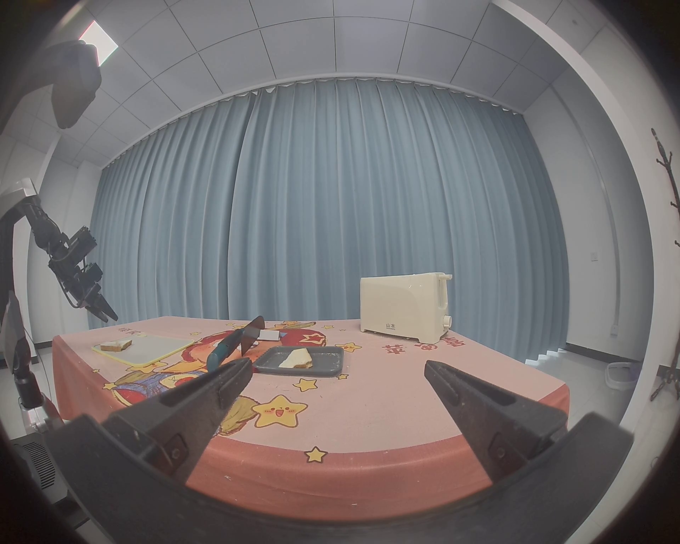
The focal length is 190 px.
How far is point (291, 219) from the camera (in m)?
1.23
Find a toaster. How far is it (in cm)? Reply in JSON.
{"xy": [409, 306], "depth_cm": 41.2}
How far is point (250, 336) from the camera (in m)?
0.39
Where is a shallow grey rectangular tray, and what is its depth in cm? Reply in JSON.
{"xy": [327, 360], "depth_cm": 33.4}
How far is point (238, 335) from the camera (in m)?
0.31
